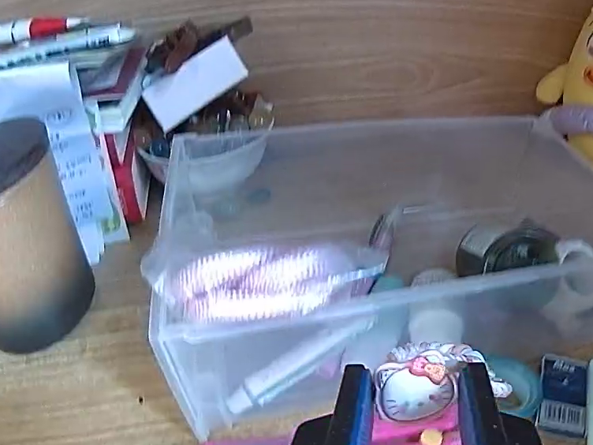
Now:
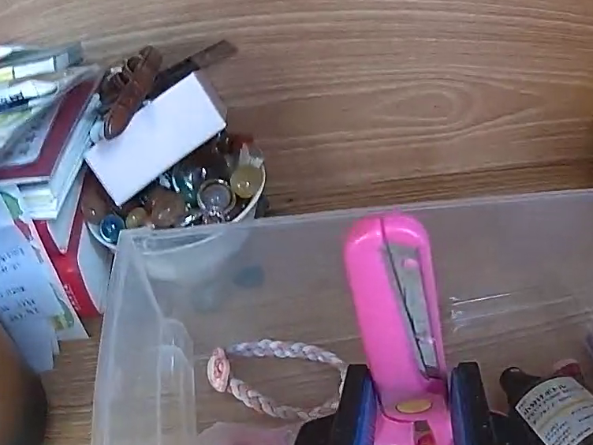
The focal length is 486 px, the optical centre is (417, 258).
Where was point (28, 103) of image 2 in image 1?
[112, 46]
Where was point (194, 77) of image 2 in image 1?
[226, 40]
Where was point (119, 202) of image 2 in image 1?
[166, 129]
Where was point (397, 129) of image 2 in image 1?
[373, 94]
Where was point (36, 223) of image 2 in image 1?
[106, 136]
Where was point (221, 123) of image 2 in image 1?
[246, 74]
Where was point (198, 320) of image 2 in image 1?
[221, 221]
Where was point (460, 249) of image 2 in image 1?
[420, 161]
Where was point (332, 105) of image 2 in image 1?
[322, 74]
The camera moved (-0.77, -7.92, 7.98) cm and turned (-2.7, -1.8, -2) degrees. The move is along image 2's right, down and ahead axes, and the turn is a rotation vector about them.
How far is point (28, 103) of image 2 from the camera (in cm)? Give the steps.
Match in image 1: (112, 46)
Lens distortion: too large to triangulate
Depth ≈ 14.6 cm
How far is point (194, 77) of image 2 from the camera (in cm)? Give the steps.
Match in image 1: (226, 40)
Lens distortion: too large to triangulate
Depth ≈ 20.5 cm
